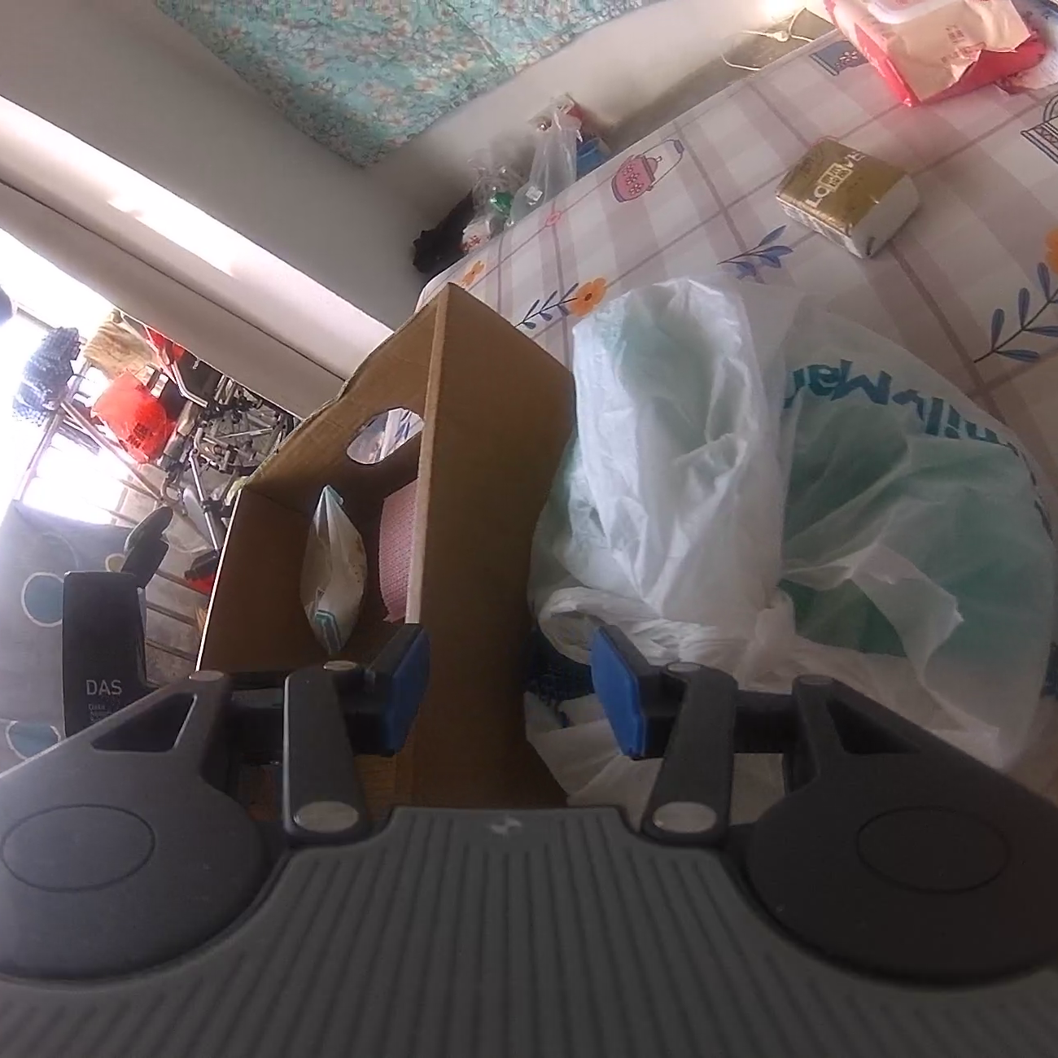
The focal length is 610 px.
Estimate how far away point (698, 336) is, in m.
0.20
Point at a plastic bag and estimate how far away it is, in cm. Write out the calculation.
Pixel: (332, 578)
Opposite edges: (320, 641), (345, 514)
Size in the image = √((345 - 320)² + (641 - 514)²) = 129 px
Real size ≈ 10.2 cm
Distance from the camera = focal length · real size / size in the image = 610 · 10.2 / 129 = 48.2 cm
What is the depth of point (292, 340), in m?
1.71
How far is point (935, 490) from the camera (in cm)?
13.4
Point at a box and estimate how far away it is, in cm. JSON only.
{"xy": [495, 402], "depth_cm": 32.0}
